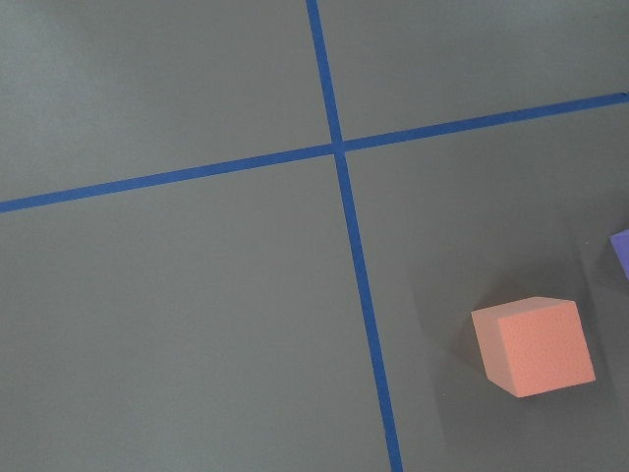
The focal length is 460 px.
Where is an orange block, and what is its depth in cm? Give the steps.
Location: (534, 346)
Endpoints: (482, 358), (583, 334)
Apparent size = sqrt((583 - 482)^2 + (358 - 334)^2) = 104 px
True size: about 8.1 cm
Distance = focal length * true size / apparent size = 460 * 8.1 / 104 = 35.8 cm
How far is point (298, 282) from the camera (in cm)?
40.9
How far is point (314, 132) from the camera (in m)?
0.417
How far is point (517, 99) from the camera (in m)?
0.416
